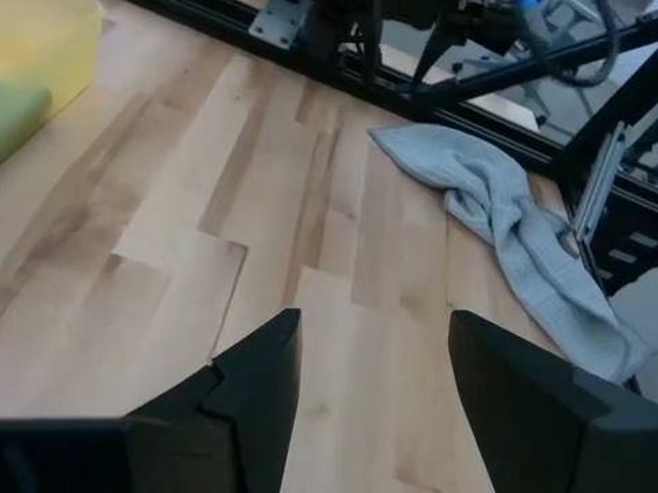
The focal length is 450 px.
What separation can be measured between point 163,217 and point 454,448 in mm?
268

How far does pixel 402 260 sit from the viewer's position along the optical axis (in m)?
0.397

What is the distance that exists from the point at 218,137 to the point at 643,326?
2069 millimetres

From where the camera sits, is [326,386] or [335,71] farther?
[335,71]

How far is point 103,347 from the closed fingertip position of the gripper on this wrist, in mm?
216

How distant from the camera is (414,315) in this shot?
36.3cm

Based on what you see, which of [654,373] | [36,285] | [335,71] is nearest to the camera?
[36,285]

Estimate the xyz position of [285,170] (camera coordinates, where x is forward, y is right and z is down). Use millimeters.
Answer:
(416, -40, -71)

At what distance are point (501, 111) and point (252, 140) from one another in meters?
0.412

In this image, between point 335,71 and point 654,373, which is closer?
point 335,71

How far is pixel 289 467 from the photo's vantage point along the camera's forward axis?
0.849 ft

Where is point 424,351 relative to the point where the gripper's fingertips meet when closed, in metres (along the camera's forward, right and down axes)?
(0.236, 0.062, 0.062)

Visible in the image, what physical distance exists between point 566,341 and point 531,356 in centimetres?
37.3

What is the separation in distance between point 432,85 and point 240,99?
0.235 meters

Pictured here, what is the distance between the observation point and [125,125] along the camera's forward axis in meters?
0.380

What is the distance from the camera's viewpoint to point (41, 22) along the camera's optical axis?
1.370 ft

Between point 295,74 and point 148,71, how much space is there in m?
0.167

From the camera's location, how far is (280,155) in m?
0.428

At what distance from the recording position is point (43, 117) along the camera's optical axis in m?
0.342

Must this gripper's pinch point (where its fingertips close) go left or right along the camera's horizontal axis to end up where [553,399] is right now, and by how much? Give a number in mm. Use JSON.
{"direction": "right", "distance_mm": 21}

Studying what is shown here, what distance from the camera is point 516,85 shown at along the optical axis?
1.658 feet

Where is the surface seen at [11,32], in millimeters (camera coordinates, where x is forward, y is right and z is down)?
(399, -283, -192)

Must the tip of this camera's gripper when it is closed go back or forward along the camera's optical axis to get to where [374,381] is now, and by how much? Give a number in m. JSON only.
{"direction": "forward", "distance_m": 0.204}

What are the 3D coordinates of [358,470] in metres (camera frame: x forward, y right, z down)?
(0.271, 0.018, 0.138)

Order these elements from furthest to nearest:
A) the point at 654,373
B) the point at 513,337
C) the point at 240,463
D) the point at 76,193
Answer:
the point at 654,373
the point at 76,193
the point at 513,337
the point at 240,463

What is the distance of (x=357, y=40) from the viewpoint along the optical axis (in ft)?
1.689
